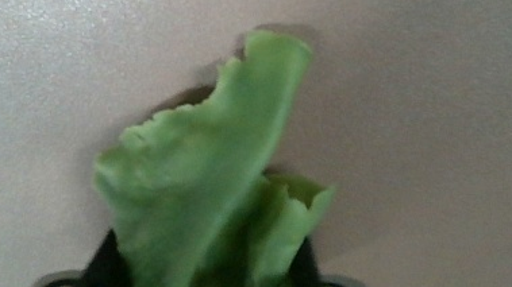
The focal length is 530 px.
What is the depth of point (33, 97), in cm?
14.8
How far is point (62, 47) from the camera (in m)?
0.14
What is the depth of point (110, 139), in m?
0.15
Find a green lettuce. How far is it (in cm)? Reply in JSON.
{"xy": [212, 229], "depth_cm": 12.8}
